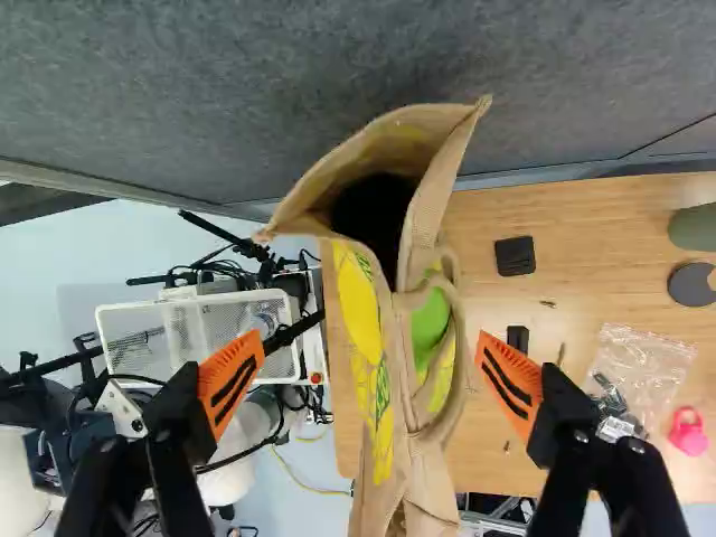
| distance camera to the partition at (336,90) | 22.6 centimeters |
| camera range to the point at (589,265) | 45.1 centimeters |
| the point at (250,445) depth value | 59.5 centimeters |
